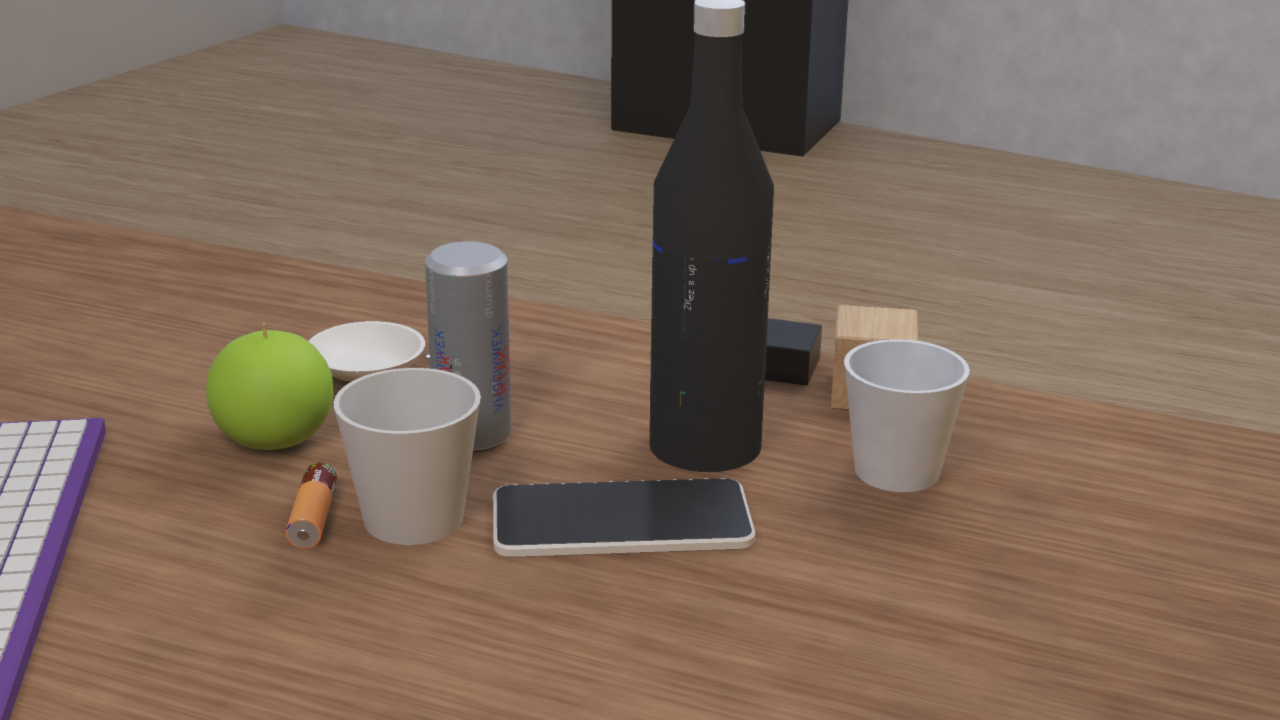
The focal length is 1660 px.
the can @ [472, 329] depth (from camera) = 106.8 centimeters.
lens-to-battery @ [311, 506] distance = 100.4 centimeters.
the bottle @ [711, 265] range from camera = 102.8 centimeters.
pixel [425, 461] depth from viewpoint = 97.2 centimeters.
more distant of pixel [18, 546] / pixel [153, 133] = Pixel [153, 133].
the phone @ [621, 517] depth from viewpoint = 102.1 centimeters.
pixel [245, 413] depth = 106.8 centimeters.
